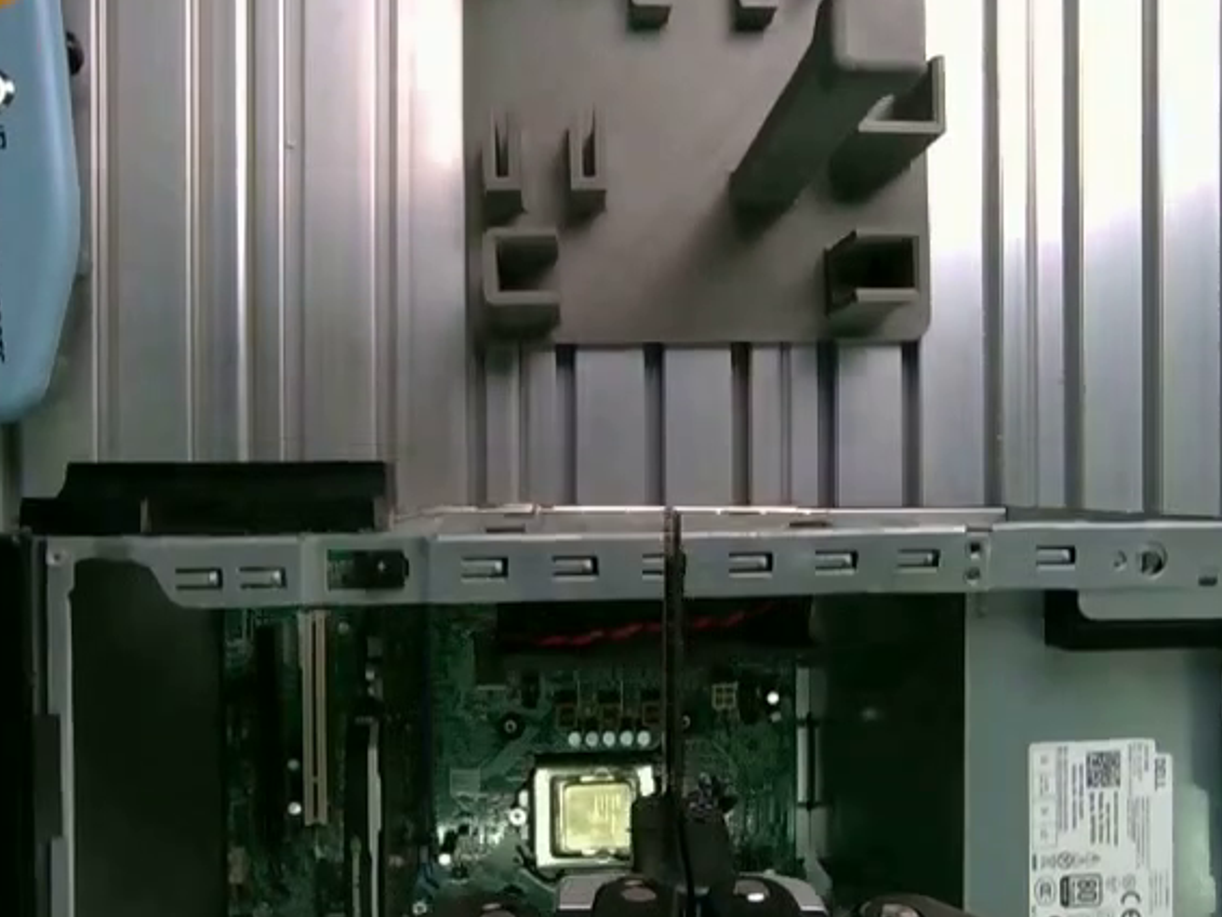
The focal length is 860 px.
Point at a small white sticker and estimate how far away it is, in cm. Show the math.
Pixel: (1104, 792)
Edge pixels: (1030, 867), (1171, 867)
Size in pixels = 1171 - 1030 = 141 px
Physical size: about 4.1 cm
Distance from the camera = focal length * physical size / size in pixels = 860 * 4.1 / 141 = 25.0 cm
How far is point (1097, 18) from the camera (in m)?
0.400
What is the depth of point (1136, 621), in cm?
22.6
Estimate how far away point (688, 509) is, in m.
0.386
